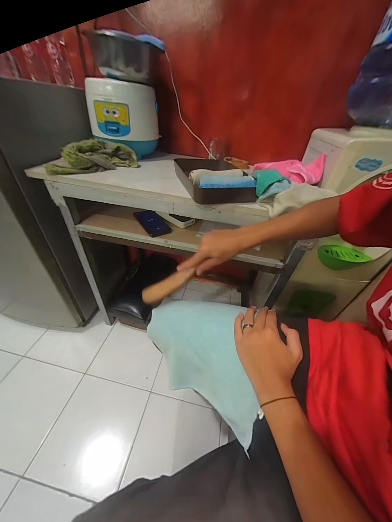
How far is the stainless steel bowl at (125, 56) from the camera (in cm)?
51.6
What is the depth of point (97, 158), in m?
0.523
